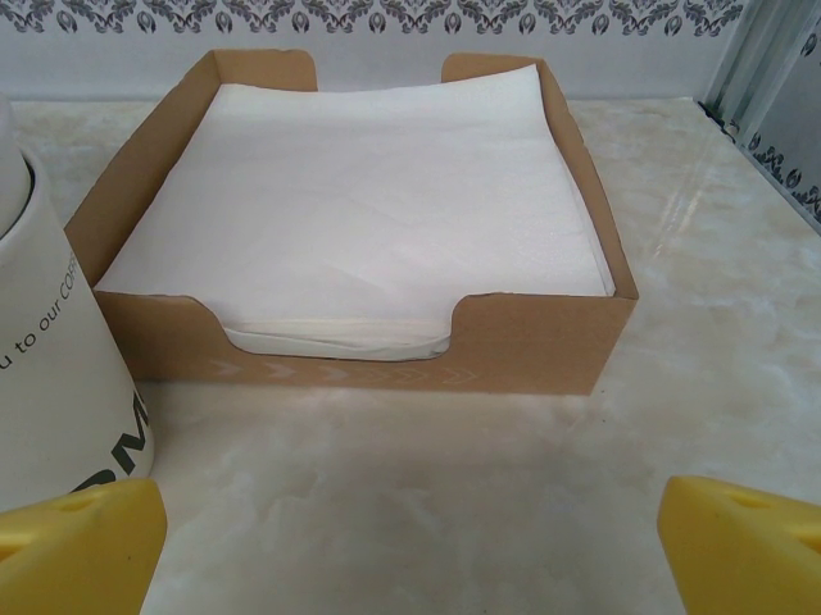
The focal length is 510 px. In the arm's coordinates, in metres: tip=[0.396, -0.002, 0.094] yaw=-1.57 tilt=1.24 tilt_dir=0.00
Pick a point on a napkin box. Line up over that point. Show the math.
Napkin box: at (359, 340)
Going straight down, the gripper lands: below the image
Gap right in the image ≈ -0.019 m
Gap up in the image ≈ 0.081 m
Image right, in the arm's axes = (cos(yaw), sin(yaw)) = (cos(-1.57), sin(-1.57)) = (0.001, -1.000)
Image up, in the arm's axes = (-sin(yaw), cos(yaw)) = (1.000, 0.001)
Move = gap right × image right + gap up × image up = -0.019 × (0.001, -1.000) + 0.081 × (1.000, 0.001) = (0.081, 0.019) m
Target = tip + move = (0.396, -0.002) + (0.081, 0.019) = (0.477, 0.017) m
Length of the move = √(0.081² + 0.019²) = 0.083 m
Already lined up (within 0.02 m)? 0.083 ≥ 0.02, so no
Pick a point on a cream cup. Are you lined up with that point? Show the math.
Cream cup: at (58, 359)
Going straight down, the gripper lands: below the image
Gap right in the image ≈ -0.090 m
Gap up in the image ≈ 0.041 m
Image right, in the arm's axes = (cos(yaw), sin(yaw)) = (cos(-1.57), sin(-1.57)) = (0.001, -1.000)
Image up, in the arm's axes = (-sin(yaw), cos(yaw)) = (1.000, 0.001)
Move = gap right × image right + gap up × image up = -0.090 × (0.001, -1.000) + 0.041 × (1.000, 0.001) = (0.041, 0.090) m
Target = tip + move = (0.396, -0.002) + (0.041, 0.090) = (0.437, 0.088) m
Length of the move = √(0.041² + 0.090²) = 0.099 m
Lined up (within 0.02 m)? 0.099 ≥ 0.02, so no
